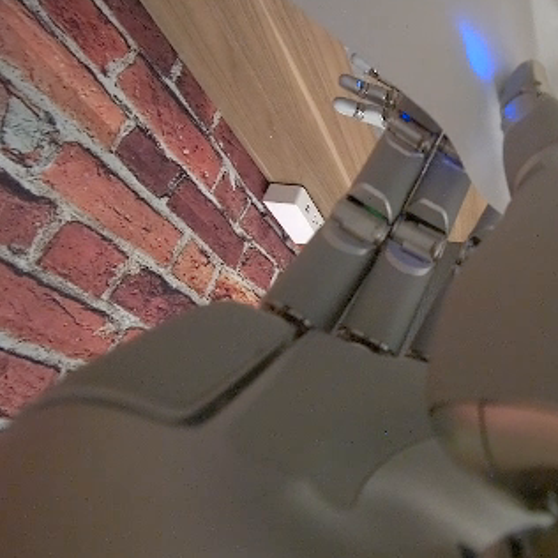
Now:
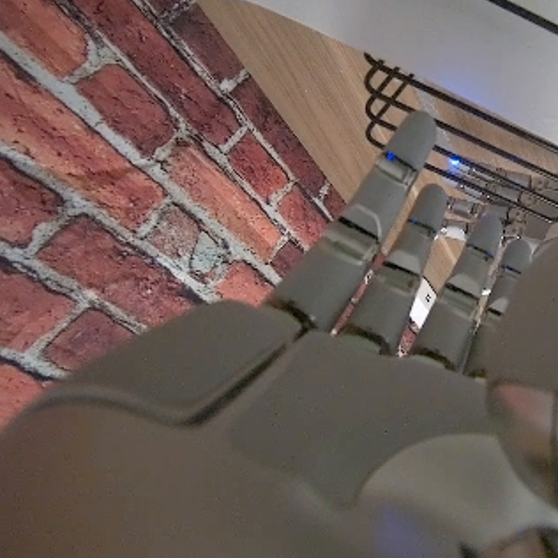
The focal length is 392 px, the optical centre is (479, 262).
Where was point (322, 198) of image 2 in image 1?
[174, 80]
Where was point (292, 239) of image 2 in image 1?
[140, 125]
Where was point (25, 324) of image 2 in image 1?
out of view
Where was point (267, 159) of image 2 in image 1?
[96, 14]
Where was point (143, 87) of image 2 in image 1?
out of view
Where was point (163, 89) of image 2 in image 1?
out of view
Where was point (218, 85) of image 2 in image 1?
out of view
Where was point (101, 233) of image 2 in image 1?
out of view
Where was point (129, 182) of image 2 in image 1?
out of view
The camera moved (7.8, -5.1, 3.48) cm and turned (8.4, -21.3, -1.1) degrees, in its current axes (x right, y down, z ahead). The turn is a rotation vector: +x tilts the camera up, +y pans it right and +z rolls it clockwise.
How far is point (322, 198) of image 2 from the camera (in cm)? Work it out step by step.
In image 1: (174, 80)
Lens distortion: small, but non-square pixels can throw off triangulation
Depth by eye ≈ 67.3 cm
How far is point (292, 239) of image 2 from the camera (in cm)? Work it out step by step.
In image 1: (140, 125)
Lens distortion: small, but non-square pixels can throw off triangulation
Depth by eye ≈ 62.4 cm
